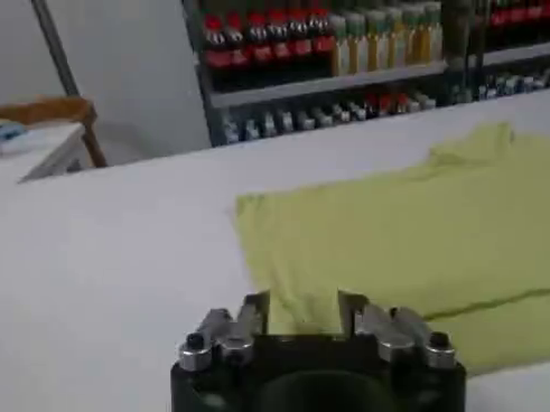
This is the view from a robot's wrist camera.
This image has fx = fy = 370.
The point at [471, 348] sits 9.7 in from the camera.
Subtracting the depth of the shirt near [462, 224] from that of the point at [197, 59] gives 31.2 in.
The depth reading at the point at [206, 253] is 15.3 in.
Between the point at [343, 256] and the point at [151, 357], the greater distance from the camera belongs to the point at [343, 256].
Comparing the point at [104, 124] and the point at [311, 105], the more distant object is the point at [104, 124].
